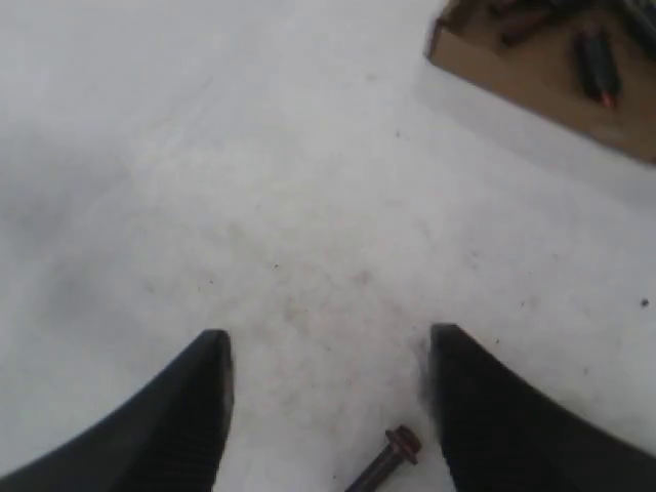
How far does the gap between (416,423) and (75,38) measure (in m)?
0.315

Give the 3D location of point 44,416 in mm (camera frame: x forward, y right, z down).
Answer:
(269, -151, 103)

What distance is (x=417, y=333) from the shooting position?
27.2 centimetres

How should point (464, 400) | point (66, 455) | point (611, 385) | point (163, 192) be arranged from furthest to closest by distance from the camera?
1. point (163, 192)
2. point (611, 385)
3. point (464, 400)
4. point (66, 455)

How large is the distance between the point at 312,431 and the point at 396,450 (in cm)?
4.4

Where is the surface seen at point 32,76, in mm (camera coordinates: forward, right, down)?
(323, -189, -94)

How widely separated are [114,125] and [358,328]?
193 millimetres

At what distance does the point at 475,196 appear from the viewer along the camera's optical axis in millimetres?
292

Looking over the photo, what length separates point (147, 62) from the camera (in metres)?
0.323

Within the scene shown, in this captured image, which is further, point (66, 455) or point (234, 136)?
point (234, 136)

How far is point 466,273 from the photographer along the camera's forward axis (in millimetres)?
280

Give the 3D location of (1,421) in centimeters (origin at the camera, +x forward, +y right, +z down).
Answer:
(26.9, -17.5, 10.6)

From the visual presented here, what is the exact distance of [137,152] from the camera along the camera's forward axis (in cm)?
30.7

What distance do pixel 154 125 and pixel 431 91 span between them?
172 mm

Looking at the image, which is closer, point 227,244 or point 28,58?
point 227,244

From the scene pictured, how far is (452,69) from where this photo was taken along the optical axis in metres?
0.307

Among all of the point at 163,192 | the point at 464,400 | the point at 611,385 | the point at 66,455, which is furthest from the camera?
the point at 163,192

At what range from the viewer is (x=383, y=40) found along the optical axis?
32.2cm

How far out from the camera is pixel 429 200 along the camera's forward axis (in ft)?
0.959

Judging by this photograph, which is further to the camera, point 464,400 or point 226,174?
point 226,174

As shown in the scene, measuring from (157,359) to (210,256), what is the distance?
2.43 inches

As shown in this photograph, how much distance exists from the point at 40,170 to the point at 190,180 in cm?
9.2

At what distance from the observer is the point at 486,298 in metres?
0.276
